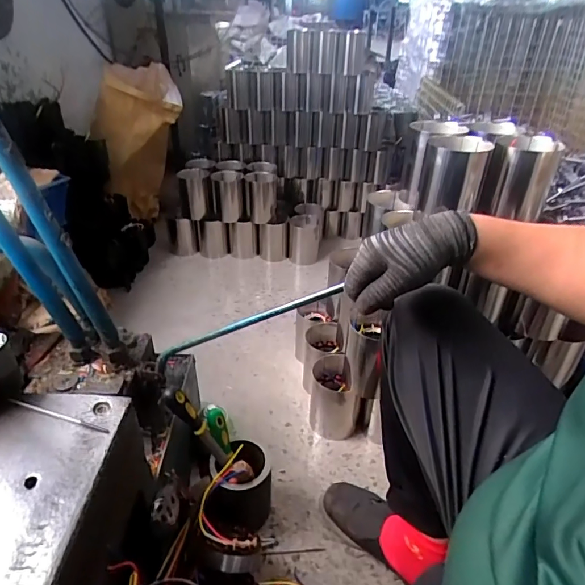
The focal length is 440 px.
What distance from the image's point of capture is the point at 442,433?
1.796ft

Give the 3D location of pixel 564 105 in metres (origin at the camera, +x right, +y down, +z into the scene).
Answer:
(1.292, -0.890, 2.086)

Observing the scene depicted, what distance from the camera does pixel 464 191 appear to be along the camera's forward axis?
867mm

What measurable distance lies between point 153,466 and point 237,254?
1.192m

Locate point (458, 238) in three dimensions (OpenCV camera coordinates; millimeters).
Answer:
(175, -57, 464)

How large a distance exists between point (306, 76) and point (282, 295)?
83.2cm

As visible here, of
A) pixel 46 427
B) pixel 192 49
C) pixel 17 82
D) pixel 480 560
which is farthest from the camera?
pixel 192 49

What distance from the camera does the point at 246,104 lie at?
1.784 meters

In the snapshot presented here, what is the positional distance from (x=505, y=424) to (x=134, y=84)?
1.703m

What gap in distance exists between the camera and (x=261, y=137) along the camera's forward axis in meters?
1.786

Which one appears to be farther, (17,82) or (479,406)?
(17,82)

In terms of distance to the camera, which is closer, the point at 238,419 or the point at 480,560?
the point at 480,560

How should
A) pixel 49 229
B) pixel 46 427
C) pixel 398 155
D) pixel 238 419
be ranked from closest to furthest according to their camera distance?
pixel 46 427 → pixel 49 229 → pixel 238 419 → pixel 398 155

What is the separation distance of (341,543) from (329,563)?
1.68 inches

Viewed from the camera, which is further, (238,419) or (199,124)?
(199,124)

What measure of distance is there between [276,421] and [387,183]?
1.142m

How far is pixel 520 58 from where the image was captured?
2036 mm

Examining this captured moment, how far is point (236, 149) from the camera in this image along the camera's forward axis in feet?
6.517

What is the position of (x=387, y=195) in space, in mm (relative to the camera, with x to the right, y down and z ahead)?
(224, -231, 1040)

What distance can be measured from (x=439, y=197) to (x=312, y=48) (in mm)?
1024

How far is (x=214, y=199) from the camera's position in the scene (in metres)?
1.710

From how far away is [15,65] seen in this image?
151.0 cm

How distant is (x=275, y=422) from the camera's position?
106.4cm
